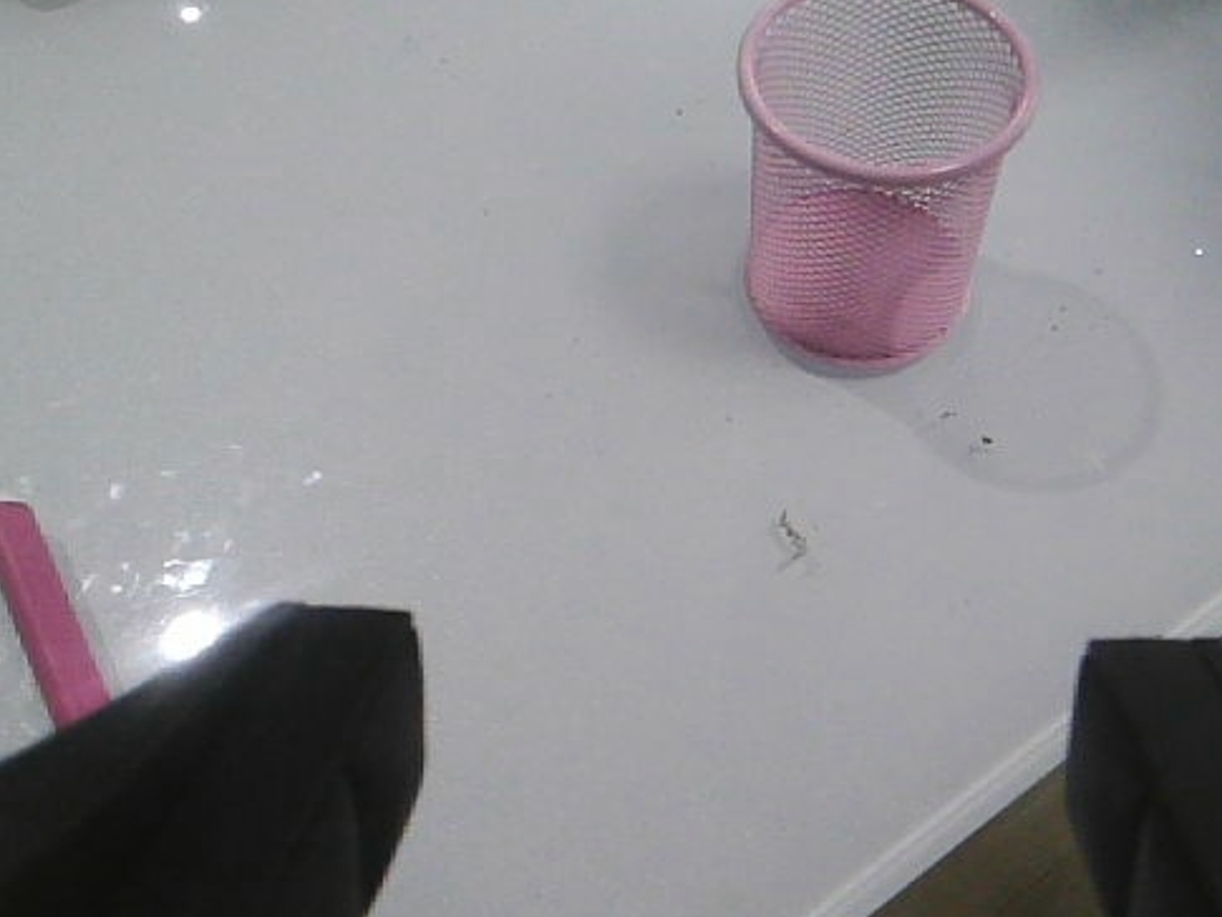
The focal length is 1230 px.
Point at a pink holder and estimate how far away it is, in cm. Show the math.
Position in the image: (885, 86)
Endpoints: (754, 172), (999, 172)
Span in pixels = 999 − 754 = 245 px
True span ≈ 7.4 cm
Depth = focal length × true span / span in pixels = 1230 × 7.4 / 245 = 37.2 cm
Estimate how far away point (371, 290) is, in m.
0.440
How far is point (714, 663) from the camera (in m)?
0.370
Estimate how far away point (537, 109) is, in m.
0.492
